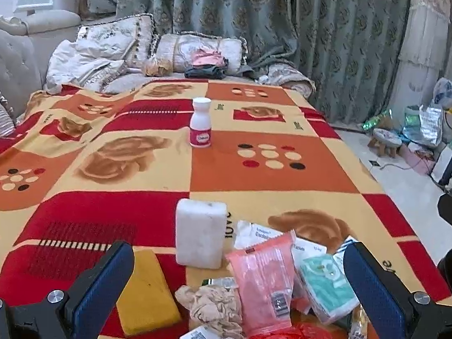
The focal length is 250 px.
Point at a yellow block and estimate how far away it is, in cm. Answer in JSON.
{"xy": [146, 305], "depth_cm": 21.8}
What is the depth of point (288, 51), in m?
1.797
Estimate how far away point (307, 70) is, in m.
1.998
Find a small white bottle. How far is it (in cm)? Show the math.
Position in the image: (200, 120)
Edges: (199, 147), (201, 97)
Size in the image = √((201 − 199)² + (147 − 97)²) = 50 px
Actual size ≈ 11.1 cm
Distance from the camera = focal length × actual size ÷ size in the image = 250 × 11.1 ÷ 50 = 55.5 cm
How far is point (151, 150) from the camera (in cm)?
51.5
